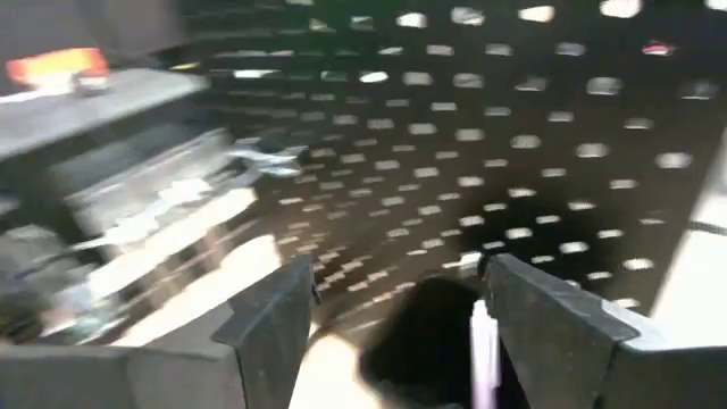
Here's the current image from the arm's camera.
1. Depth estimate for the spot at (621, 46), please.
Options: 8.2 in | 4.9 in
4.9 in
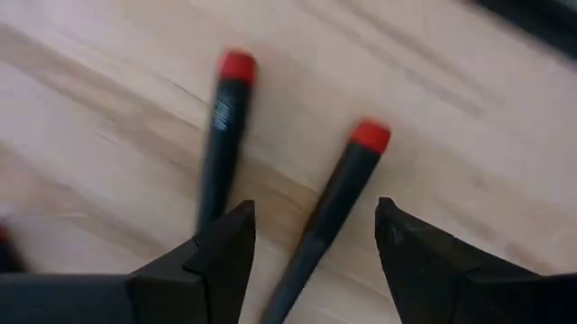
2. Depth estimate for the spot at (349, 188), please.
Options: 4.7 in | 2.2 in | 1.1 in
4.7 in
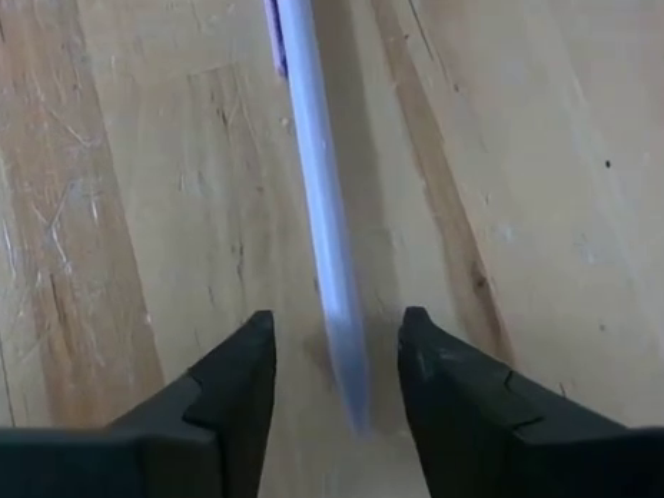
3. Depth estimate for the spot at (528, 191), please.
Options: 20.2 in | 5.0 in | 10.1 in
5.0 in
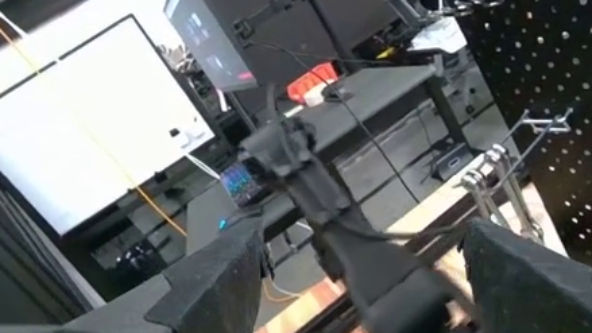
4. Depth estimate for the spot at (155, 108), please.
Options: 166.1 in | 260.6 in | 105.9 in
105.9 in
